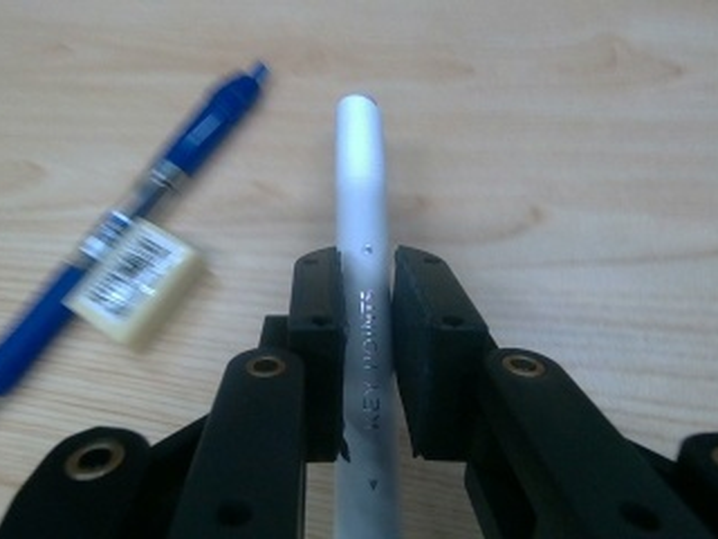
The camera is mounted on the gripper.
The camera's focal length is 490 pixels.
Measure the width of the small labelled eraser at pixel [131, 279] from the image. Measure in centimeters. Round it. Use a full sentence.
The estimated width of the small labelled eraser at pixel [131, 279] is 3 centimeters.
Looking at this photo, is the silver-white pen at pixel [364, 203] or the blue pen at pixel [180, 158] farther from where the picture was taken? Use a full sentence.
In terms of distance to the camera, between the silver-white pen at pixel [364, 203] and the blue pen at pixel [180, 158] the larger belongs to the blue pen.
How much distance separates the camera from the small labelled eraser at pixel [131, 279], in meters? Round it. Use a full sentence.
Along the camera's viewing axis, the small labelled eraser at pixel [131, 279] is 0.13 meters out.
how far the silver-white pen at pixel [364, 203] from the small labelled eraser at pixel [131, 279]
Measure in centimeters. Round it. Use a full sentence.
The straight-line distance between the silver-white pen at pixel [364, 203] and the small labelled eraser at pixel [131, 279] is 7 centimeters.
